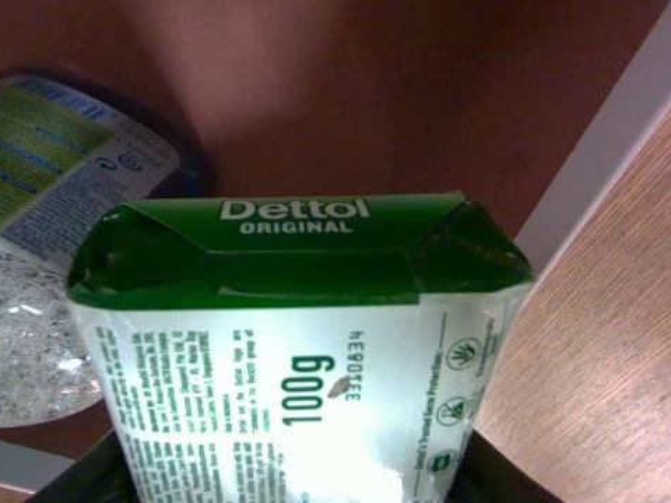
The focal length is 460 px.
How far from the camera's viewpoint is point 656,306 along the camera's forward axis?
0.21 metres

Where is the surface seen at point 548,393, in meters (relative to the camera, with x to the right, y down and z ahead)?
(0.105, 0.071, 0.234)

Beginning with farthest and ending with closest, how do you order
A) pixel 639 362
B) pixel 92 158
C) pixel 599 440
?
pixel 599 440
pixel 639 362
pixel 92 158

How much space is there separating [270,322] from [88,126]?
10.3 centimetres

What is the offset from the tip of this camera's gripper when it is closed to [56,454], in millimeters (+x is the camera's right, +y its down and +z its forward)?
(-74, 28, 34)

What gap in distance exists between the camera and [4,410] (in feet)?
0.28

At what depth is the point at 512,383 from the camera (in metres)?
0.23

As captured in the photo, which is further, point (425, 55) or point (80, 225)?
point (425, 55)

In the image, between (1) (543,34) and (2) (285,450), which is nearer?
(2) (285,450)

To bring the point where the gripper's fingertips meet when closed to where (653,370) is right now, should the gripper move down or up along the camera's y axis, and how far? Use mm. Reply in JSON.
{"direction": "down", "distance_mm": 23}

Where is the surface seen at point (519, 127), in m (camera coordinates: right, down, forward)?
(0.063, -0.043, 0.163)

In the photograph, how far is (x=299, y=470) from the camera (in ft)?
0.21

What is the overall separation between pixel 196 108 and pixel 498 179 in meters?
0.11

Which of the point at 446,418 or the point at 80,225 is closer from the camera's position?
the point at 446,418

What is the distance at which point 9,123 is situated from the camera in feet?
0.34

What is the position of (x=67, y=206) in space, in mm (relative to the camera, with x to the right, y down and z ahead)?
(-60, -10, 96)

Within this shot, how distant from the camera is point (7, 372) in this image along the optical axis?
8.2 cm

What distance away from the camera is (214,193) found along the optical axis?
17.4 cm

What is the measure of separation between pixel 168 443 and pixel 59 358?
4.3cm

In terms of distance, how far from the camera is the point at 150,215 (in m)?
0.06

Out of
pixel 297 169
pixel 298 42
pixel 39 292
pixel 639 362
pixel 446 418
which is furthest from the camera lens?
pixel 639 362

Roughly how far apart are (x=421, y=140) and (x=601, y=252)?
0.295 ft

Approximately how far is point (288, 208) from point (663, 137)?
162mm

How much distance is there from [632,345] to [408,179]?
13.7 centimetres

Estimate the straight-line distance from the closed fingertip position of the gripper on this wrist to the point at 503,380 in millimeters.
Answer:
166

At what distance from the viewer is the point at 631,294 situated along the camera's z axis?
7.97 inches

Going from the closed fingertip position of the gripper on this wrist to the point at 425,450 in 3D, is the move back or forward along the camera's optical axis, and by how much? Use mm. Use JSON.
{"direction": "back", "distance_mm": 31}
